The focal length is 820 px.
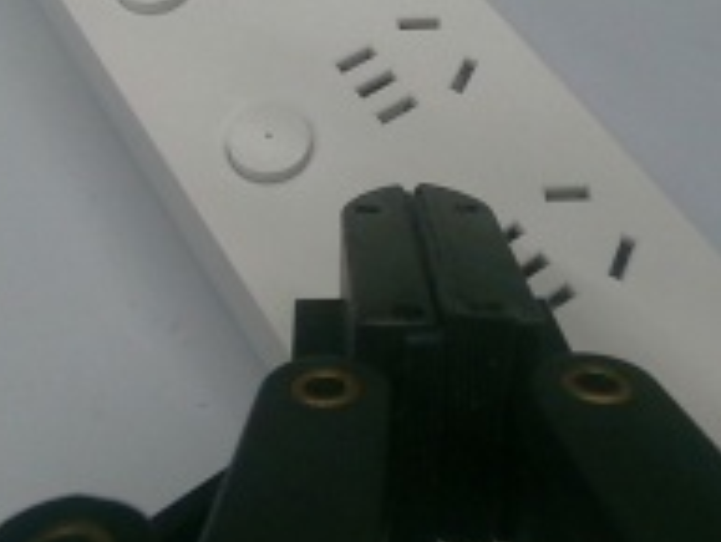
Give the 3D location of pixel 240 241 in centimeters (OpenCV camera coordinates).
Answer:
(-1.9, -0.5, 12.9)

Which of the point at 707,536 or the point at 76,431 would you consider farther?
the point at 76,431

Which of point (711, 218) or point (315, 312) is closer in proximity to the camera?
point (315, 312)

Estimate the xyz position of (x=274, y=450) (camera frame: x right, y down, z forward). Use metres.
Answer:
(-0.007, 0.014, 0.064)

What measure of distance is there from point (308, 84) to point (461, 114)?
2.7cm

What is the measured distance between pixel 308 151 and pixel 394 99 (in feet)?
0.061

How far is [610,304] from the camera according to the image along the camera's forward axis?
0.423ft

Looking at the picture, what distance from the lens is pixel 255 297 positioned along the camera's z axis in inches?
4.98

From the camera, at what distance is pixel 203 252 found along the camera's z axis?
0.145m

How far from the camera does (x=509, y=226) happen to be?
0.435 ft

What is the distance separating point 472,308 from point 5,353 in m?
0.109

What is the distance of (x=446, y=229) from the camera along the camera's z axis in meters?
0.089

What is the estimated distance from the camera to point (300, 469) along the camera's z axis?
0.062 metres

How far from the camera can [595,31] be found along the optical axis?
0.617ft

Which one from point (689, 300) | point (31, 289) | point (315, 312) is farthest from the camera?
point (31, 289)

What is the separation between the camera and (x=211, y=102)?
13.8 cm

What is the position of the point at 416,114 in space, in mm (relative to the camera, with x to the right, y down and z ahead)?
(10, -27, 139)

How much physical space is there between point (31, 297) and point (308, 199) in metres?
0.063

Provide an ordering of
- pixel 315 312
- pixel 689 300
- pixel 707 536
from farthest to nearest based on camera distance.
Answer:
pixel 689 300
pixel 315 312
pixel 707 536

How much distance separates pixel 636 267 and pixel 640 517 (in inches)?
3.14

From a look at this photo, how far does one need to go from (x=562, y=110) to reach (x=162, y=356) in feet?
0.282

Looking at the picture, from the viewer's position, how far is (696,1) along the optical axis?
19.4 cm
